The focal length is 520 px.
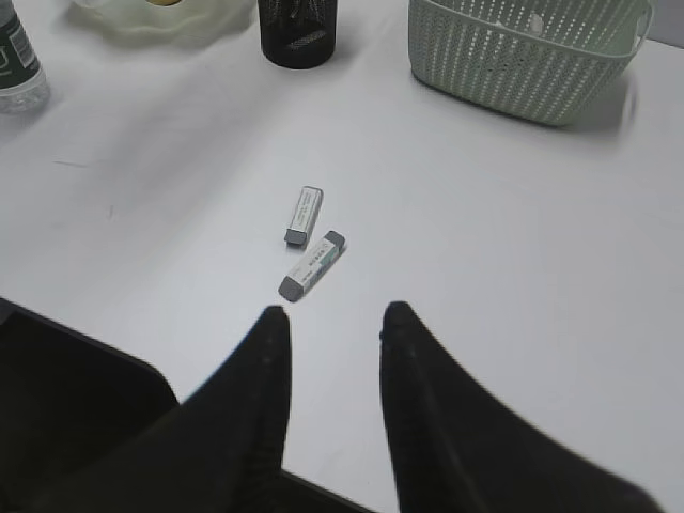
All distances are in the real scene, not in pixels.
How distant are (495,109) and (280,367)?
44.1 cm

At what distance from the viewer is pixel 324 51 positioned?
51.1 centimetres

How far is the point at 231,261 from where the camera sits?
378mm

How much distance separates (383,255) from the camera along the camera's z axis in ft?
1.280

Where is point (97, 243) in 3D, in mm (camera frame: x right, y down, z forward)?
(-178, 4, 381)

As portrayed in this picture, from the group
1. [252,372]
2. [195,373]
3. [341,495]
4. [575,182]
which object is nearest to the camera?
[252,372]

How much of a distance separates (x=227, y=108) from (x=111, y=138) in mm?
100

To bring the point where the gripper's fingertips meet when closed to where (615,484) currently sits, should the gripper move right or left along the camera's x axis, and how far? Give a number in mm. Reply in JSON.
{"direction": "right", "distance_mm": 31}

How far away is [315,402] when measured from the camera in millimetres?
324

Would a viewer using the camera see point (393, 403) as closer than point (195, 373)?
Yes

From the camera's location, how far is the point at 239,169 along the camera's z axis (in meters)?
0.430

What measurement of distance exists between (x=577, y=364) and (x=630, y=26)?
318 millimetres

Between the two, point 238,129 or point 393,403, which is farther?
point 238,129

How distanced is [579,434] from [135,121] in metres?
0.413

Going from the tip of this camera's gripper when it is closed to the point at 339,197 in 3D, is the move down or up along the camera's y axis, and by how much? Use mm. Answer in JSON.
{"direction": "up", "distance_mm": 57}

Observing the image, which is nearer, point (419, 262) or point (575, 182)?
point (419, 262)

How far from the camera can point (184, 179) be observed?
0.420 m

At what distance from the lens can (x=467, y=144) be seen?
1.525ft

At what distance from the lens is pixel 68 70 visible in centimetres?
48.5

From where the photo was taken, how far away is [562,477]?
60 millimetres

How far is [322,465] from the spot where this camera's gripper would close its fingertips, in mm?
212

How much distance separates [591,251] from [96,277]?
1.191 feet

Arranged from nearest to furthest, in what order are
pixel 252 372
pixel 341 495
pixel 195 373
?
pixel 252 372, pixel 341 495, pixel 195 373

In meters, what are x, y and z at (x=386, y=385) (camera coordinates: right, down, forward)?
(0.009, 0.032, 0.112)

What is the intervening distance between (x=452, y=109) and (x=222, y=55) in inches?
8.98

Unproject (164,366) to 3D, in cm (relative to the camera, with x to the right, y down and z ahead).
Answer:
(-11.3, 8.1, 33.2)

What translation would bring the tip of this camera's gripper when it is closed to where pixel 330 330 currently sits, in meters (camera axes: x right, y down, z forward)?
(-0.008, 0.038, 0.231)
